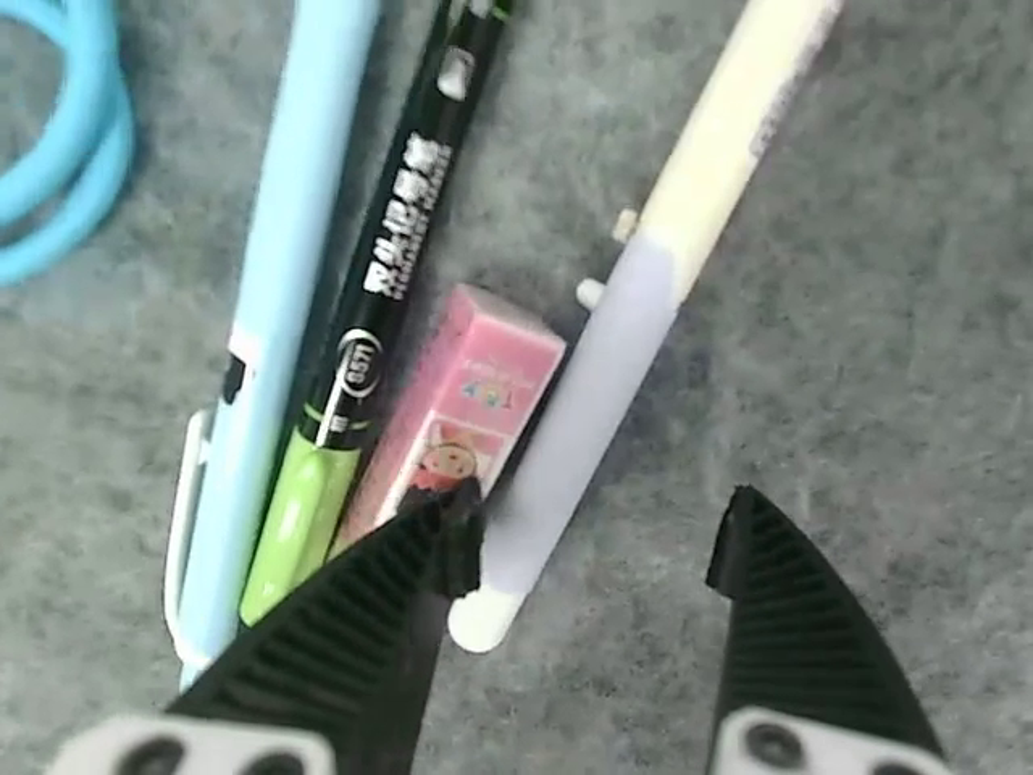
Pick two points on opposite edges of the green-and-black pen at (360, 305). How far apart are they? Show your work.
True size: about 1.1 cm
Opposite edges: (337, 298), (402, 320)
Size in the image = sqrt((402 - 337)^2 + (320 - 298)^2) = 69 px
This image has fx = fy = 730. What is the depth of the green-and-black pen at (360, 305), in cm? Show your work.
Depth = focal length * true size / size in the image = 730 * 1.1 / 69 = 11.6 cm
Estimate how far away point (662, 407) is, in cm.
12.9
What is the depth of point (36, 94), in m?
0.11
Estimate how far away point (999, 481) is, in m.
0.14
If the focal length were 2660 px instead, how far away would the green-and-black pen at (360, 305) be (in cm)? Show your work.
Depth = focal length * true size / size in the image = 2660 * 1.1 / 69 = 42.4 cm
